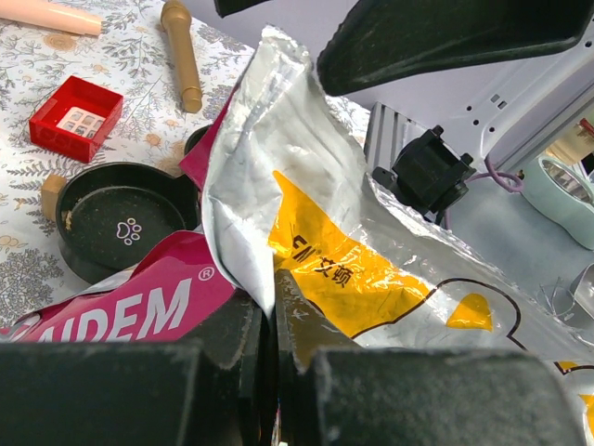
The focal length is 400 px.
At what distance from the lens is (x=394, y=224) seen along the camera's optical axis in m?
0.168

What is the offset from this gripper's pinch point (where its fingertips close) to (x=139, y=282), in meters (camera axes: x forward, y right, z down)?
(0.024, -0.059, 0.006)

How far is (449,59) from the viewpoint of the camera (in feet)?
0.394

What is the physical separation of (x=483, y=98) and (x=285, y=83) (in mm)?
413

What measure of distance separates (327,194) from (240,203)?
0.042 m

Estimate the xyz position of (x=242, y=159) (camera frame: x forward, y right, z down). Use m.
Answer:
(0.109, -0.015, -0.017)

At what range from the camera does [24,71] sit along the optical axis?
1.572ft

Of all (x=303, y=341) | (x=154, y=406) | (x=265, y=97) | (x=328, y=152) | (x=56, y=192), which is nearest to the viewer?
(x=154, y=406)

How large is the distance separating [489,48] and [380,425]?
124 millimetres

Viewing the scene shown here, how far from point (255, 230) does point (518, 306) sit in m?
0.132

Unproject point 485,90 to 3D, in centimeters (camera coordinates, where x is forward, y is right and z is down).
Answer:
(45.2, 20.8, -14.6)

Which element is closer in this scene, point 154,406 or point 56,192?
point 154,406

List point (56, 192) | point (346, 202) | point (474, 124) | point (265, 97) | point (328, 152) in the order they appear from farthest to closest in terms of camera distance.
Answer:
point (474, 124), point (56, 192), point (346, 202), point (328, 152), point (265, 97)

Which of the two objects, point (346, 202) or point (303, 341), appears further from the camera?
point (346, 202)

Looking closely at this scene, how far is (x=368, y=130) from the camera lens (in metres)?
0.734

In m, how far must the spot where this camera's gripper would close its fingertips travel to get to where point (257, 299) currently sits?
0.043

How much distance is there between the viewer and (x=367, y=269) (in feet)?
0.540

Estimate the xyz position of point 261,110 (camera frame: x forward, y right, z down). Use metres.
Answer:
(0.109, -0.010, -0.031)

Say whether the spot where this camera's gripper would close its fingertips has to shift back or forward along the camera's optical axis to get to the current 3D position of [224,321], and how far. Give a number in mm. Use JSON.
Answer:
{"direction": "back", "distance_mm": 58}

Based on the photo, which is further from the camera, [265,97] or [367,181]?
[367,181]

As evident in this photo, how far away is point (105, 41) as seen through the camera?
0.580 meters

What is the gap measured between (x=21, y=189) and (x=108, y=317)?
0.301m

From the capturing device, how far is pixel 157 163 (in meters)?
0.479

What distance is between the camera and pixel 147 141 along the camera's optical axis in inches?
19.40

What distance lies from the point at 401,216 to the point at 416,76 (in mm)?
677

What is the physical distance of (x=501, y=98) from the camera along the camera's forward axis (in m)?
0.442

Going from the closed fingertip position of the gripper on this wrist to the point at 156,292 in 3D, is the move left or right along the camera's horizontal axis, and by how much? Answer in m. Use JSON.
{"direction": "left", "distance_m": 0.050}
